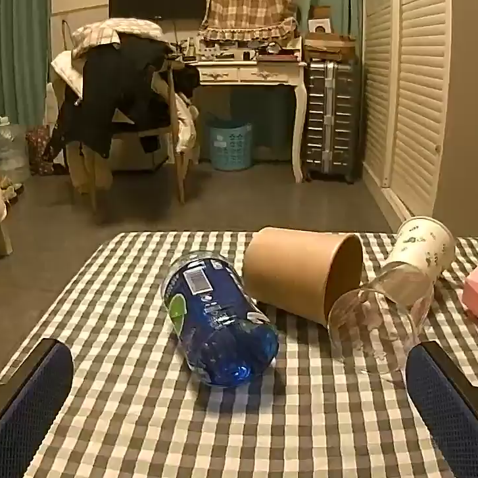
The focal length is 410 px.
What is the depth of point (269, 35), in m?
2.233
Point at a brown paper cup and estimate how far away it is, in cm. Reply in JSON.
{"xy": [300, 275], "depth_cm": 32.4}
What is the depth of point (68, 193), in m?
2.214
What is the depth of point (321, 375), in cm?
29.7
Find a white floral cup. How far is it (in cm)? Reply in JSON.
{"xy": [425, 248], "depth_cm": 36.7}
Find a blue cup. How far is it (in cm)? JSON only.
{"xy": [218, 321], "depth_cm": 26.7}
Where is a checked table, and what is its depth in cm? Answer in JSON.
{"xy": [254, 469], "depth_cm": 22.0}
